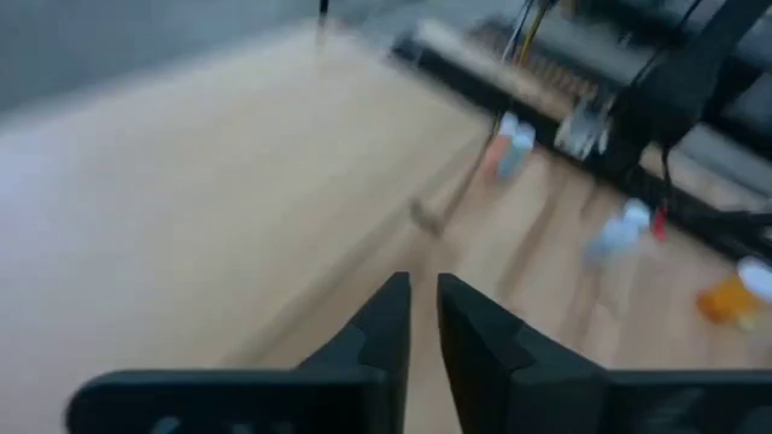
what's the forward distance to the small white bottle at (625, 227) from the fingertips along the gripper's pointing direction
(Unit: inches)
Answer: 11.5 inches.
To get my fingers lined up with the small white bottle at (625, 227), which way and how far do I move sideways (inches)?
Answer: Right: 9.5 inches.
